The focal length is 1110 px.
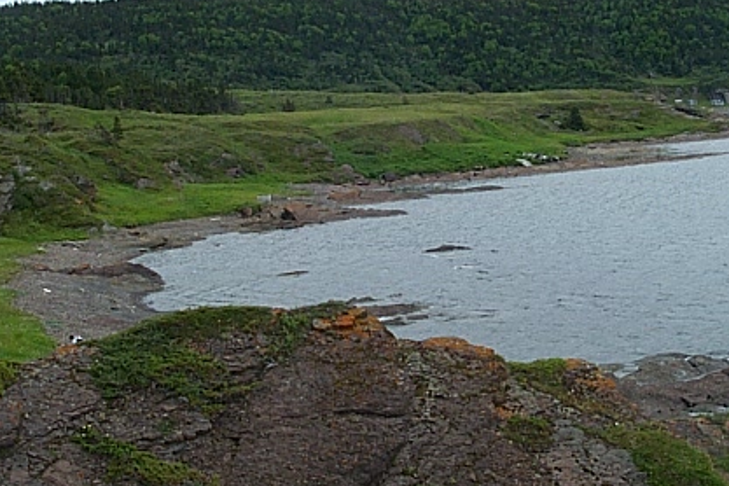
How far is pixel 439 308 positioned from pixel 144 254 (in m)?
23.0

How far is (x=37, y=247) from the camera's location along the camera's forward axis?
5930 cm

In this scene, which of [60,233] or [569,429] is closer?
[569,429]

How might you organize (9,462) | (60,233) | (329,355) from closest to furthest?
(9,462) → (329,355) → (60,233)

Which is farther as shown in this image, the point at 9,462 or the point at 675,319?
the point at 675,319

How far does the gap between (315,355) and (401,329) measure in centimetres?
2181

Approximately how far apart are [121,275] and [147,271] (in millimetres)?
1667

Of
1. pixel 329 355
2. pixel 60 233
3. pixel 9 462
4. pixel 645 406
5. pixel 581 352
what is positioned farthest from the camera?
pixel 60 233

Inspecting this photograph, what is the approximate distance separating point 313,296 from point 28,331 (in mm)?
16598

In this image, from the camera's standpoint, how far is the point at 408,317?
1650 inches

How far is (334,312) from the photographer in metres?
18.9

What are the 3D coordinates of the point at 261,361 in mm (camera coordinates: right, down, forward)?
(-1644, 1880, 17730)

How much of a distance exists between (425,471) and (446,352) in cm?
338

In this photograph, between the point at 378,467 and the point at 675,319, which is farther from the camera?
the point at 675,319

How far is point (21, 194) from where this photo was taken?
226 ft

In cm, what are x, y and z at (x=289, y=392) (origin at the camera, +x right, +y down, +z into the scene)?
(-115, 229, 1705)

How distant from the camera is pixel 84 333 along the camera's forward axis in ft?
116

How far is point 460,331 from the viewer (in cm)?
3896

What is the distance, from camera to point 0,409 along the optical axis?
52.1 feet

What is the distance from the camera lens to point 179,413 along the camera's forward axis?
1651 cm

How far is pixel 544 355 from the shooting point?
3472 cm

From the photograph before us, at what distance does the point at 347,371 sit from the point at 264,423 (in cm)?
170

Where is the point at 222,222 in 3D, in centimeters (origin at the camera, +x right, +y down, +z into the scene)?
(-941, -134, 7373)
